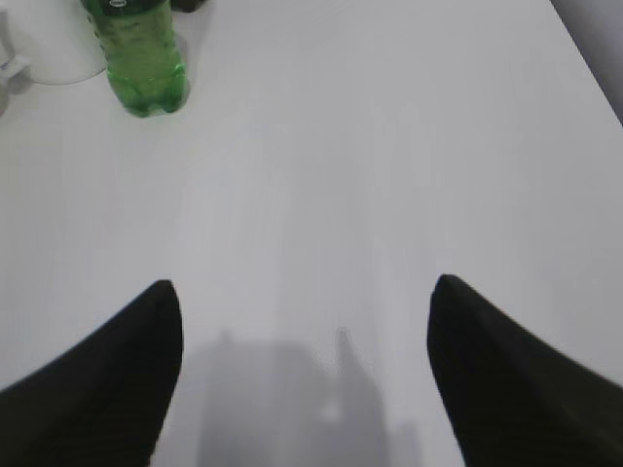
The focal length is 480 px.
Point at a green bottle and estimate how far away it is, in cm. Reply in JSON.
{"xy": [132, 28], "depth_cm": 27.6}
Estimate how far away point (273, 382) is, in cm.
24.3
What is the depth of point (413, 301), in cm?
27.1
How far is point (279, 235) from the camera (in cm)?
29.2
